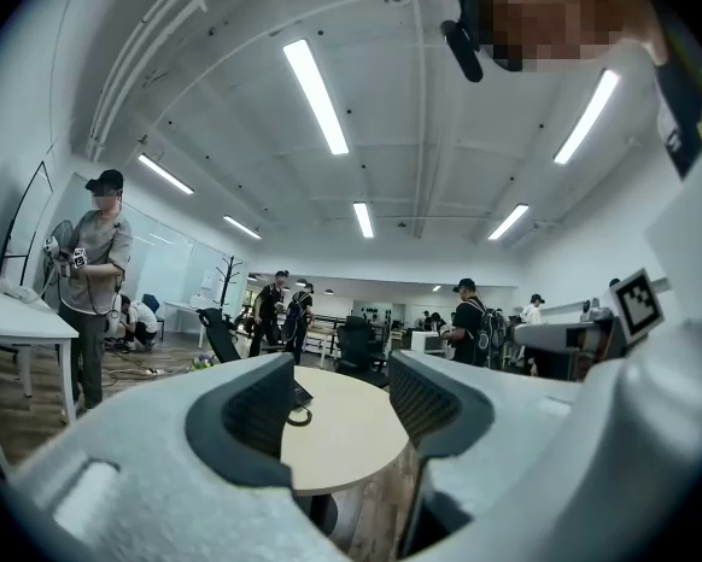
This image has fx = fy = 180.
[request] The telephone at [300, 396] and point [409, 333]: distance?
A) 1.8 m B) 3.4 m C) 0.9 m D) 0.5 m
[reply] B)
[request] How far is the telephone at [300, 396] from where the picture was taken?
A) 0.7 m B) 1.5 m
[reply] A)
[request] I'd like to know which is nearer the camera: point [331, 367] or point [410, 288].
A) point [410, 288] B) point [331, 367]
[reply] B)
[request] Tell me how far into the scene point [310, 233] sits, measured from the camera.
A) 5.4 m B) 3.3 m
[reply] A)
[request] What's the distance to point [409, 333] from the camera position?
A) 1.5 m B) 3.7 m C) 1.0 m D) 2.4 m
[reply] B)
